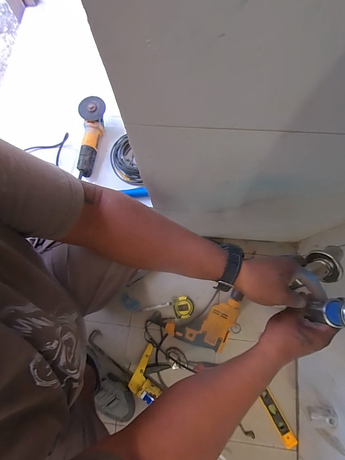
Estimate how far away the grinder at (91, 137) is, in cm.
87.5
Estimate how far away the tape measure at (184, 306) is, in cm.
76.3
